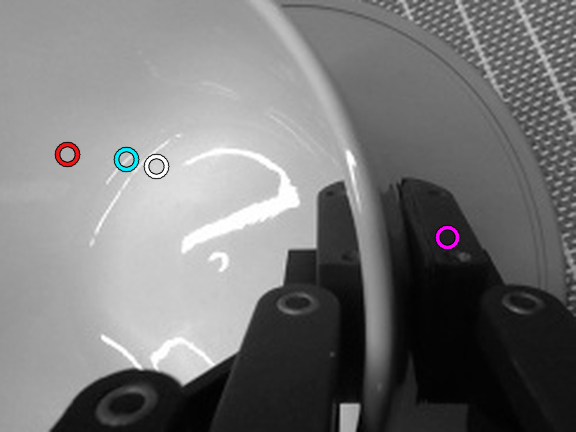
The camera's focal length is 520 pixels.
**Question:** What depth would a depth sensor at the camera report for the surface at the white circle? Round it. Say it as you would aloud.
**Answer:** seven inches

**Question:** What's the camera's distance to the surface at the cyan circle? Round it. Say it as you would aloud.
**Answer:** seven inches

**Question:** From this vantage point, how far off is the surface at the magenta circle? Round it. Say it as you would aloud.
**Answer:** three inches

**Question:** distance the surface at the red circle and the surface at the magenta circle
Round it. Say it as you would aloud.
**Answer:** six inches

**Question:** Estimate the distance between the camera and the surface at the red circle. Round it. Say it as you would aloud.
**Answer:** seven inches

